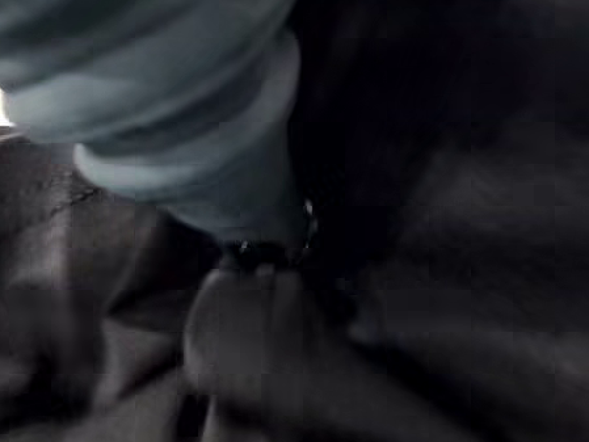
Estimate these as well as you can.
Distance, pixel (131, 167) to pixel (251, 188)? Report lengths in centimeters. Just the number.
1.9
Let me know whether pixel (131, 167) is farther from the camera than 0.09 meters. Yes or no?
no
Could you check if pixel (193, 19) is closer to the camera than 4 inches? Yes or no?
yes
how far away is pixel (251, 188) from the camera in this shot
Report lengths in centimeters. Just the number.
7.0
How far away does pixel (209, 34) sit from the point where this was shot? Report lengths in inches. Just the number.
2.0
